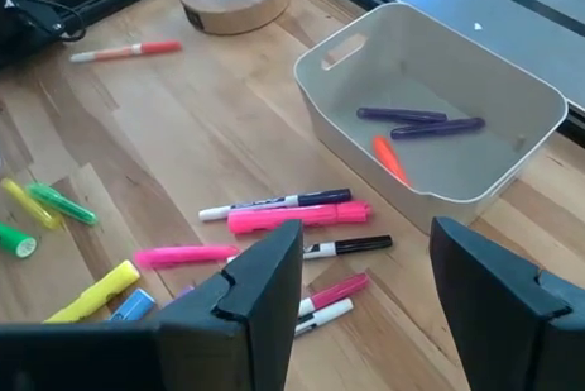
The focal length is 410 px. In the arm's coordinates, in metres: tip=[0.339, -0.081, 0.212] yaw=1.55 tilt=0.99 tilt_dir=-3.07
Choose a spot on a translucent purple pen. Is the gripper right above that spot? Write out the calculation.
Translucent purple pen: pixel (460, 125)
Spot straight below the gripper: (390, 373)
Gap right in the image ≈ 0.083 m
Gap up in the image ≈ 0.211 m
Image right, in the arm's axes = (cos(yaw), sin(yaw)) = (cos(1.55), sin(1.55)) = (0.021, 1.000)
Image up, in the arm's axes = (-sin(yaw), cos(yaw)) = (-1.000, 0.021)
Move = gap right × image right + gap up × image up = 0.083 × (0.021, 1.000) + 0.211 × (-1.000, 0.021) = (-0.209, 0.087) m
Goal = tip + move = (0.339, -0.081) + (-0.209, 0.087) = (0.130, 0.006) m
Length of the move = √((-0.209)² + 0.087²) = 0.226 m
Lined up (within 0.02 m)? 0.226 ≥ 0.02, so no
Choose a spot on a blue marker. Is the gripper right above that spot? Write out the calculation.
Blue marker: pixel (140, 303)
Spot straight below the gripper: (390, 373)
Gap right in the image ≈ -0.189 m
Gap up in the image ≈ 0.049 m
Image right, in the arm's axes = (cos(yaw), sin(yaw)) = (cos(1.55), sin(1.55)) = (0.021, 1.000)
Image up, in the arm's axes = (-sin(yaw), cos(yaw)) = (-1.000, 0.021)
Move = gap right × image right + gap up × image up = -0.189 × (0.021, 1.000) + 0.049 × (-1.000, 0.021) = (-0.053, -0.188) m
Goal = tip + move = (0.339, -0.081) + (-0.053, -0.188) = (0.286, -0.269) m
Length of the move = √((-0.053)² + (-0.188)²) = 0.195 m
Lined up (within 0.02 m)? 0.195 ≥ 0.02, so no
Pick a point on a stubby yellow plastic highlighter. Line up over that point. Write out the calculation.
Stubby yellow plastic highlighter: pixel (124, 275)
Spot straight below the gripper: (390, 373)
Gap right in the image ≈ -0.209 m
Gap up in the image ≈ 0.071 m
Image right, in the arm's axes = (cos(yaw), sin(yaw)) = (cos(1.55), sin(1.55)) = (0.021, 1.000)
Image up, in the arm's axes = (-sin(yaw), cos(yaw)) = (-1.000, 0.021)
Move = gap right × image right + gap up × image up = -0.209 × (0.021, 1.000) + 0.071 × (-1.000, 0.021) = (-0.075, -0.208) m
Goal = tip + move = (0.339, -0.081) + (-0.075, -0.208) = (0.264, -0.289) m
Length of the move = √((-0.075)² + (-0.208)²) = 0.221 m
Lined up before moving (within 0.02 m)? 0.221 ≥ 0.02, so no
